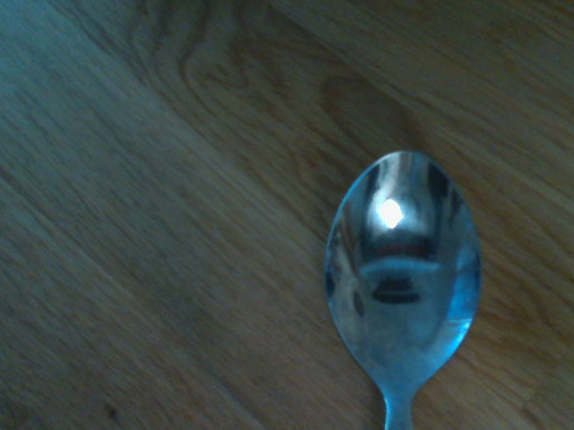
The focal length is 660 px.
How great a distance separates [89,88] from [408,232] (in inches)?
4.57

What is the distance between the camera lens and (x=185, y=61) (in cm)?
22.2

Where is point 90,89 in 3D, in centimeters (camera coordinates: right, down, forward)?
(-6.5, -4.2, 22.0)

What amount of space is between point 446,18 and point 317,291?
10.3 cm

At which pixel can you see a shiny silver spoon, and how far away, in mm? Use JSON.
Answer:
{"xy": [403, 268], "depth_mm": 177}

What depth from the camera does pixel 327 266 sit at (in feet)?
0.608

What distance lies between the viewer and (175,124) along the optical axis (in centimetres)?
21.5

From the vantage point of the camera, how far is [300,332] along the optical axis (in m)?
0.194

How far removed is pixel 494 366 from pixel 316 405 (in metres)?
0.051

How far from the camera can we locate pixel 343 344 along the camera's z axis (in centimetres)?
19.2

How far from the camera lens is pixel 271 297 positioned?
0.647 feet

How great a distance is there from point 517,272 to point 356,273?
5.1cm

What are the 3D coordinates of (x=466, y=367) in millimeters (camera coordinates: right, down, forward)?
(50, 43, 189)

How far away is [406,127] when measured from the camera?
0.212 m

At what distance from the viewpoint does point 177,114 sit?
216 millimetres
